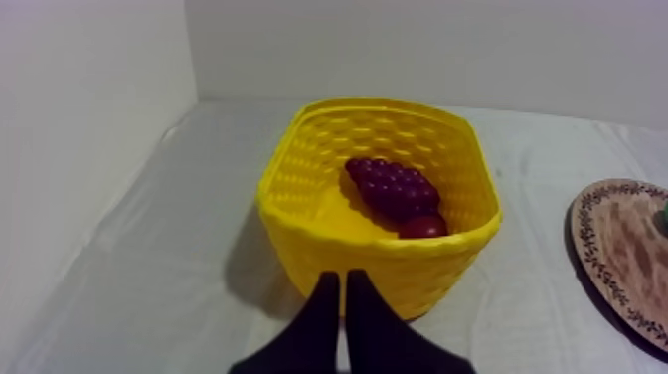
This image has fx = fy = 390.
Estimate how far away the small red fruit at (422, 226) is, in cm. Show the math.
Real size ≈ 4.4 cm
Endpoints: (398, 228), (445, 225)
Size in pixels = √((445 - 398)² + (228 - 225)²) = 47 px
Distance = focal length × real size / size in pixels = 390 × 4.4 / 47 = 36.5 cm
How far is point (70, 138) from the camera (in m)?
0.368
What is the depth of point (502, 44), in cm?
57.1
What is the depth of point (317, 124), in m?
0.425
